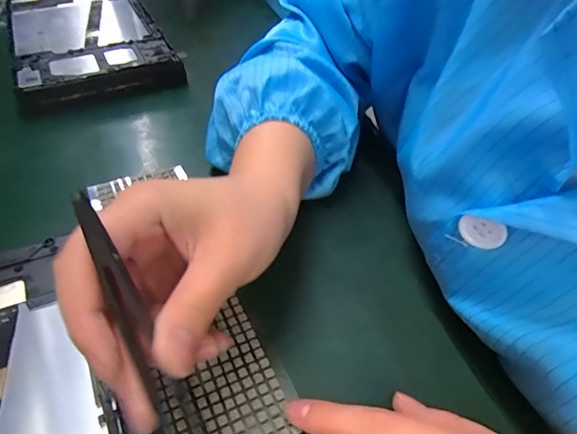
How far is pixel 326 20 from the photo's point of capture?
30.3 centimetres

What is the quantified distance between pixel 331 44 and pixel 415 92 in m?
0.077

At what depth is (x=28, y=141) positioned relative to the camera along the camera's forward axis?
358 mm

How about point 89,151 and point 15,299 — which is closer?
point 15,299

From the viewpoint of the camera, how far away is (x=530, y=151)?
6.63 inches

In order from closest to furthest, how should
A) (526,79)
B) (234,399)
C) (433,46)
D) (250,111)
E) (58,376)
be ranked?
(526,79) → (58,376) → (234,399) → (433,46) → (250,111)

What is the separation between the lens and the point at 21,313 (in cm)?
20.7

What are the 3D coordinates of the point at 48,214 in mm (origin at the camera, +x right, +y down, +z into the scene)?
(-185, -2, 321)

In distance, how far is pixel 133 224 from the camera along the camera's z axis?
0.533ft

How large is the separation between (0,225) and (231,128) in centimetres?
18.8

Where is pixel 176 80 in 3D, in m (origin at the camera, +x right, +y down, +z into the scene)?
(-0.113, -0.137, 0.428)

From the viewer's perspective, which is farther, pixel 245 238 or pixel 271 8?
pixel 271 8

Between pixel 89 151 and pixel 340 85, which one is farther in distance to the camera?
pixel 89 151

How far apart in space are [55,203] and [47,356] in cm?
16.6

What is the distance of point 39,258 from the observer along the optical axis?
0.230m

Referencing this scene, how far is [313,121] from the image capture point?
274mm

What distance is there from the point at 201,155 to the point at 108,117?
0.406 feet

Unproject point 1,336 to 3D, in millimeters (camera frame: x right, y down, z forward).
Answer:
(-138, 57, 198)

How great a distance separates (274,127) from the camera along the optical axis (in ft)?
0.859

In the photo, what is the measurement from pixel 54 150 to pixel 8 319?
0.180m

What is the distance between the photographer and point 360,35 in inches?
11.23

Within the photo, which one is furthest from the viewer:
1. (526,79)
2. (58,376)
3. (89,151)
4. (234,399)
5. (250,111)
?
(89,151)

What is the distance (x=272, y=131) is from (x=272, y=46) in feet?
0.294
